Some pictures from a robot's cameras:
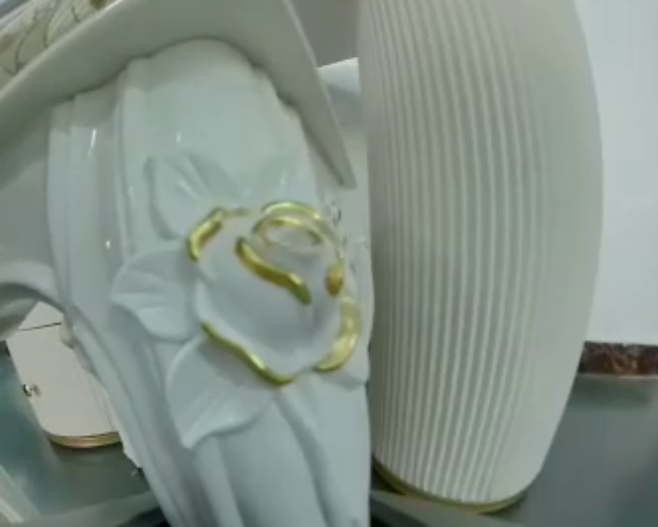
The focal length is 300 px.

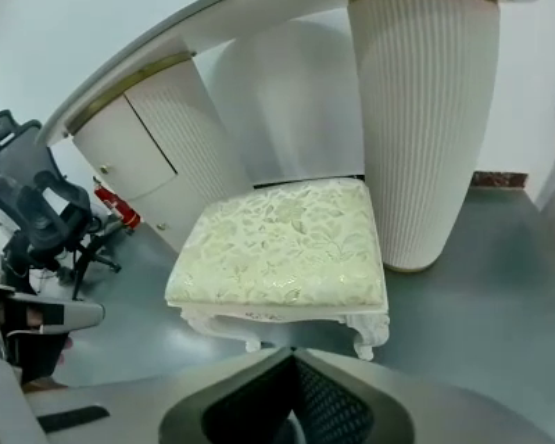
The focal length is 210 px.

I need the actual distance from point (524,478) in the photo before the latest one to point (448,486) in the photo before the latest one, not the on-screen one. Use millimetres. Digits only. 83
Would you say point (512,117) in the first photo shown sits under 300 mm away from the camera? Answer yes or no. Yes
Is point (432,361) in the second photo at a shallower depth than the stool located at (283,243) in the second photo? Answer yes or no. No
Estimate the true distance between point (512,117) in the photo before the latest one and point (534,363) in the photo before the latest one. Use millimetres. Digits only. 169
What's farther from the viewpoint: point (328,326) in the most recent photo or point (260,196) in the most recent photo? point (328,326) in the most recent photo
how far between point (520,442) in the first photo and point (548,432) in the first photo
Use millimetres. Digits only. 36
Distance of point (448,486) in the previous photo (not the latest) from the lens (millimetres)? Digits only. 220
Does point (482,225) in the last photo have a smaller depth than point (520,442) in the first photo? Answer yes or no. No
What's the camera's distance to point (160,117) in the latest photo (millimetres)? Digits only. 394
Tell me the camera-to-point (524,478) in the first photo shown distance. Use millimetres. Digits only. 224
